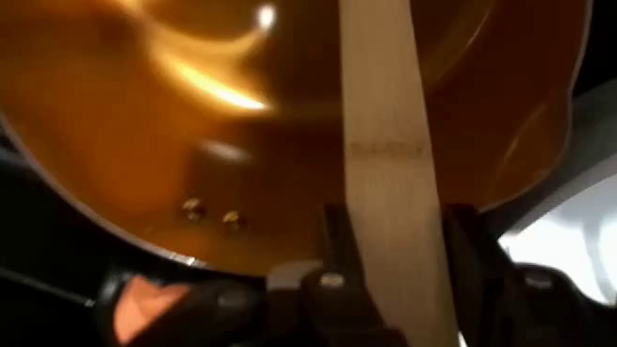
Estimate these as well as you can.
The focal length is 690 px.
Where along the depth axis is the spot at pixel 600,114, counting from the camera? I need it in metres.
0.320 metres.
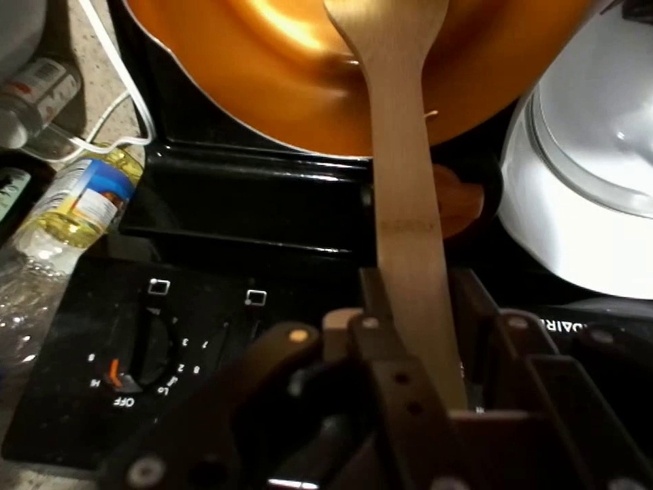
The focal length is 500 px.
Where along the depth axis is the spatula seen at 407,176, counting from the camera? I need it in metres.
0.181 metres.
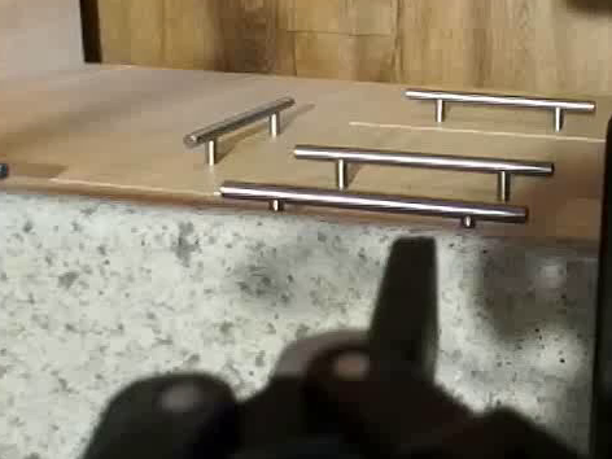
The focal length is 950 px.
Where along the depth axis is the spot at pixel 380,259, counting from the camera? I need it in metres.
0.528 metres.
